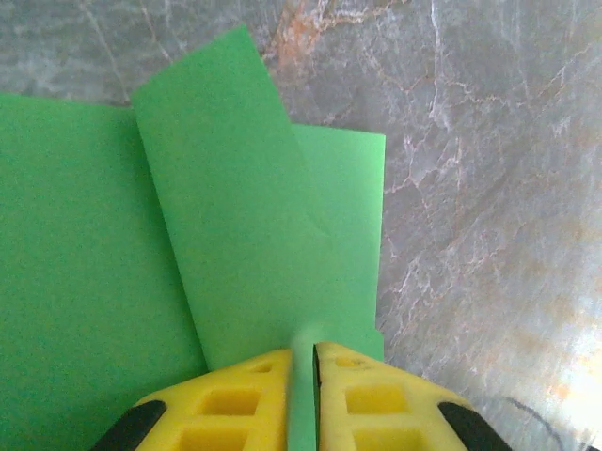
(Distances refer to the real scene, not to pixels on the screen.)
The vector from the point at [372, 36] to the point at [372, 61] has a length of 0.3 inches.
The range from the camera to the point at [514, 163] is 7.1 inches.
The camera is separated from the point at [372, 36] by 4.1 inches.
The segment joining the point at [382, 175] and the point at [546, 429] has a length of 11.5 inches.
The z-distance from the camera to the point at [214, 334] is 3.1 inches.
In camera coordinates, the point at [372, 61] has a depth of 4.1 inches.
